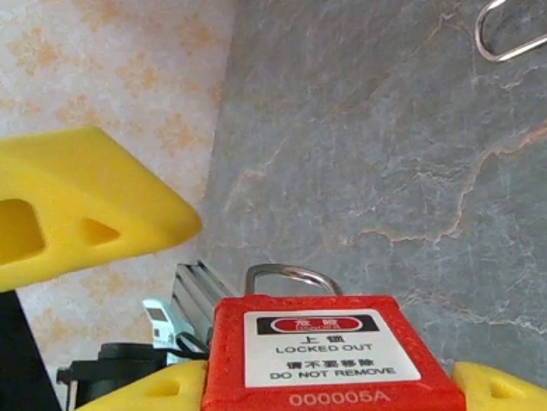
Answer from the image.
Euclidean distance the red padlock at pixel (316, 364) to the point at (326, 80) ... 14.7 in
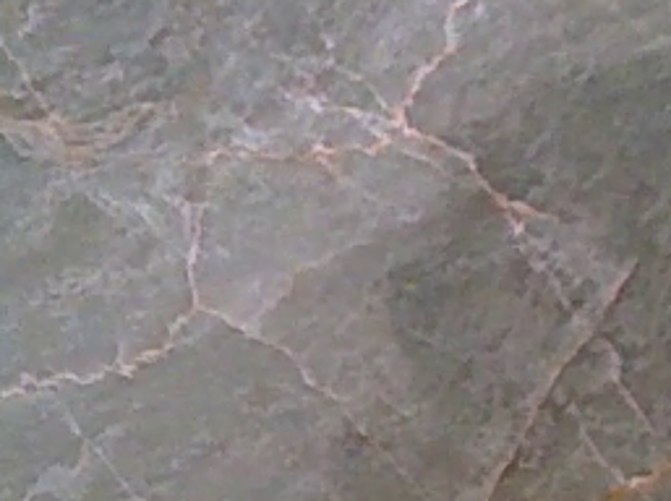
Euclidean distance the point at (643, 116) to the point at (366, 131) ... 1.0 in
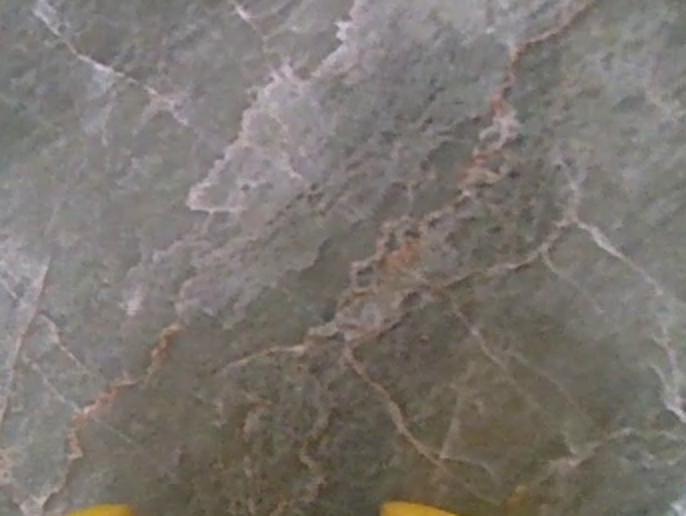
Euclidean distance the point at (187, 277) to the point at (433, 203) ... 1.2 in
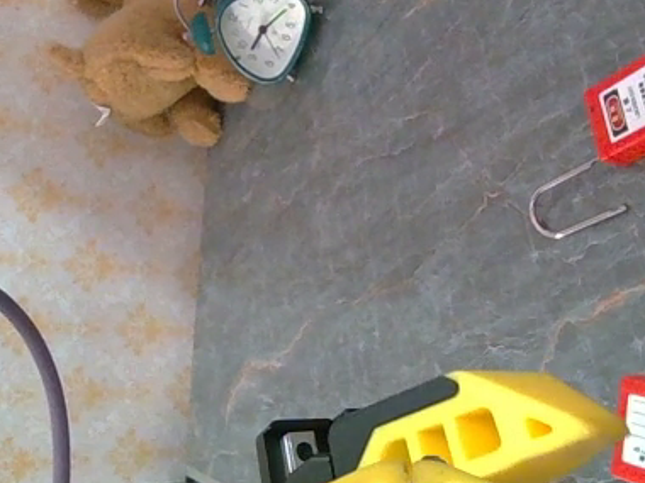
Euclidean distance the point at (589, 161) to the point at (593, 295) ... 2.7 in
